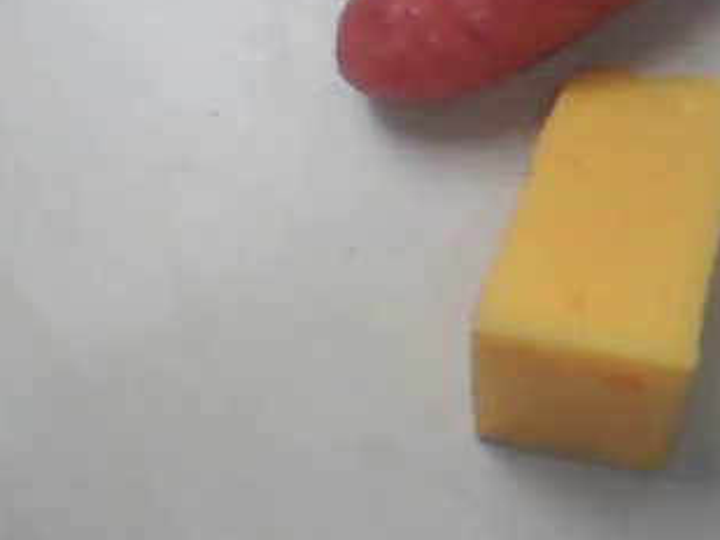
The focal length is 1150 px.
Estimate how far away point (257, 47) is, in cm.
23.4
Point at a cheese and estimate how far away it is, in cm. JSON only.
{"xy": [611, 259], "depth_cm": 17.4}
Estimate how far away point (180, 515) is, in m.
0.230
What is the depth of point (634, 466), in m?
0.205
